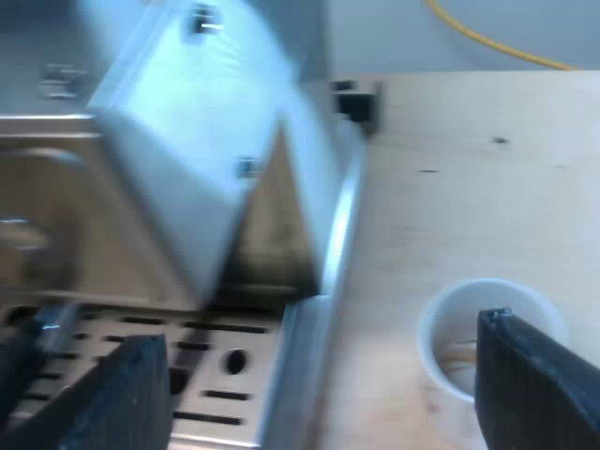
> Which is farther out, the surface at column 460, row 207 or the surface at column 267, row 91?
surface at column 460, row 207
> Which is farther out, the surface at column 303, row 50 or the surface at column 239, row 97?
surface at column 303, row 50
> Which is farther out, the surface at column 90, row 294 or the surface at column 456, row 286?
surface at column 456, row 286
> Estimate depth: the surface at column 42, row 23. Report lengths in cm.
18.0
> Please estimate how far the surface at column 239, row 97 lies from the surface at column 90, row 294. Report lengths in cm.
10.0
